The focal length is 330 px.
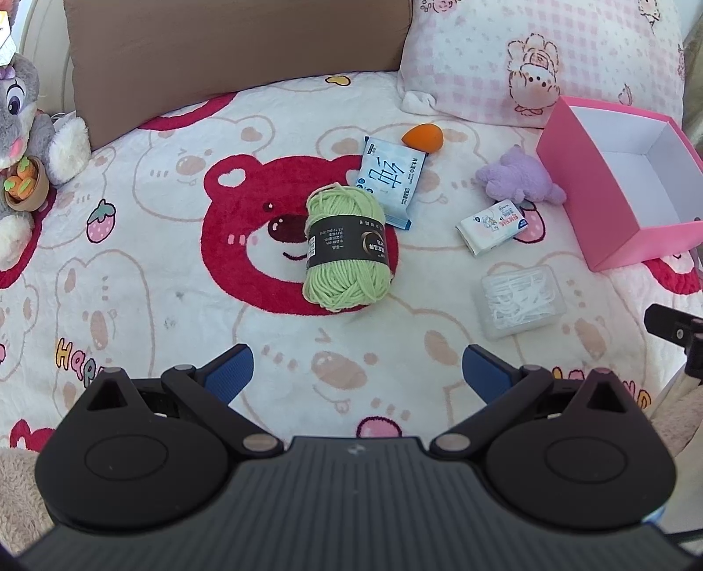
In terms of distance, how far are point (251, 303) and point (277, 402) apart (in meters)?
0.104

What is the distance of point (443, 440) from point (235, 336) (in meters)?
0.283

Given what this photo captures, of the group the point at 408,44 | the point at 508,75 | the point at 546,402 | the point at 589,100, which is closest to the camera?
the point at 546,402

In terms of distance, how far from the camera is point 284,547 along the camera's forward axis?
0.035 meters

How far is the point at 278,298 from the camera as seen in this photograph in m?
0.326

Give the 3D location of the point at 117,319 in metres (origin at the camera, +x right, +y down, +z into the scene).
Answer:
(-0.280, 0.057, 0.313)

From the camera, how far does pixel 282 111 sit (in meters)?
0.439

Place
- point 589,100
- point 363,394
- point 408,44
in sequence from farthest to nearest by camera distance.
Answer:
point 408,44 → point 589,100 → point 363,394

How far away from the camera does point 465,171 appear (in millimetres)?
393

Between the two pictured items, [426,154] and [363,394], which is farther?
[426,154]

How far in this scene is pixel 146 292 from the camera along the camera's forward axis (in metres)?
0.329

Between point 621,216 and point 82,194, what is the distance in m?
0.748

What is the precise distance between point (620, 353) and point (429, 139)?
355 millimetres

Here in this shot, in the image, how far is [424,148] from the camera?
15.49 inches

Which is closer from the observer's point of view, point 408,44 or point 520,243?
point 520,243

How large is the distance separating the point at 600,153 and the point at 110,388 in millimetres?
428

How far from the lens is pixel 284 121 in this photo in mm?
432

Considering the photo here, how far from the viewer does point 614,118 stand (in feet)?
1.099

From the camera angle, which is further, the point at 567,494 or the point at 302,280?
the point at 302,280

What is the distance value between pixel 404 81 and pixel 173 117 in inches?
15.11

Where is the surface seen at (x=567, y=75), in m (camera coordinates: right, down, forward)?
(0.331, -0.305, 0.363)

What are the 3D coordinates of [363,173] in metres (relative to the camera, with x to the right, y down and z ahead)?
(0.010, -0.112, 0.365)

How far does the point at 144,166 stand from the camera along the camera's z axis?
1.362 ft
